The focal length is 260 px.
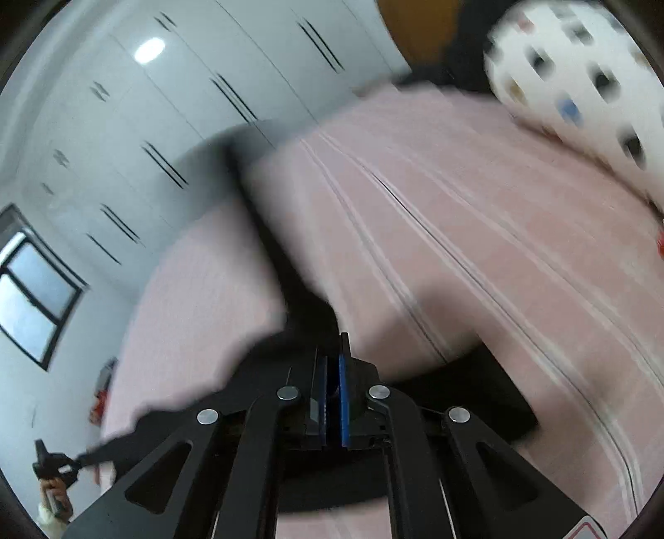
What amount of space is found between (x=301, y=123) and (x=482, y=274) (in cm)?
208.4

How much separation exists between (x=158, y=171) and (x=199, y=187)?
0.439 m

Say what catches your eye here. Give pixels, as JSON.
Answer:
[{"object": "window", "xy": [33, 290]}, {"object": "pants", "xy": [299, 298]}, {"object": "white dotted pillow", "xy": [581, 83]}]

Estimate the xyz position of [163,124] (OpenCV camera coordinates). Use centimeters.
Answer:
(-140.8, -127.9, 148.3)

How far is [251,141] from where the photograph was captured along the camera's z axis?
1834 mm

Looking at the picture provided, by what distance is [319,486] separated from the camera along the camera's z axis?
0.693 ft

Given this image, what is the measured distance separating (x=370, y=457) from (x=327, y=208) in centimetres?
47.4

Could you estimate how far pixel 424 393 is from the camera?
23.0 centimetres

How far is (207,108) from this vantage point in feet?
5.026

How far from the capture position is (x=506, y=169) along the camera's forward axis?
0.347m

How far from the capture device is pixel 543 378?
17.0 cm

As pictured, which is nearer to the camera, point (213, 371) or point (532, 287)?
point (532, 287)

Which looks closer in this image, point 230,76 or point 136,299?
point 230,76

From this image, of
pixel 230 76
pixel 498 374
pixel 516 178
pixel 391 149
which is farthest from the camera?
pixel 230 76

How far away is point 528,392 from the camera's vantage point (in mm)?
172

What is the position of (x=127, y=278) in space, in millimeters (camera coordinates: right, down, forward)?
(-2375, -24, 2254)

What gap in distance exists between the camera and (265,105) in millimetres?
1674

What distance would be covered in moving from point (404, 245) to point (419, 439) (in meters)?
0.329
